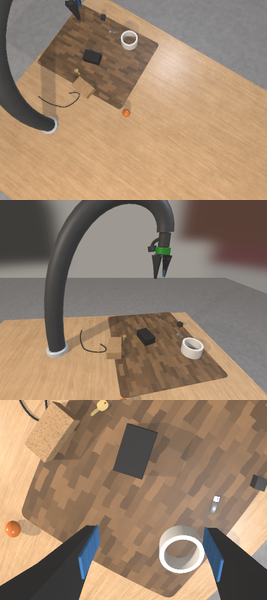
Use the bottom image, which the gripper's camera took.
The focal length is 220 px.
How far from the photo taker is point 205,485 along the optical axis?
0.439 metres

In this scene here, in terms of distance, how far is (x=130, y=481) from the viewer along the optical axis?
17.91 inches

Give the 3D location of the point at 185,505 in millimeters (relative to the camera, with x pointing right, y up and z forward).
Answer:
(109, -11, 458)

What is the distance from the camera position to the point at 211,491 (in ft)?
1.448

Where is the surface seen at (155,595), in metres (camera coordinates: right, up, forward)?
(0.054, -0.254, 0.547)

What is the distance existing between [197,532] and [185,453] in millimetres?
177

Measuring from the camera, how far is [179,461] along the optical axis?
43.0 centimetres

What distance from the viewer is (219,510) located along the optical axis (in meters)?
0.453

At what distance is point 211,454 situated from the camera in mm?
418

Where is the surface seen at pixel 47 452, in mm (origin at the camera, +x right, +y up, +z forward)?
(-174, 95, 415)

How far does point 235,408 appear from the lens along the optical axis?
0.382 metres

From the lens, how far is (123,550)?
0.509 metres

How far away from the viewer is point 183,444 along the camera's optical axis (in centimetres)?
41.9
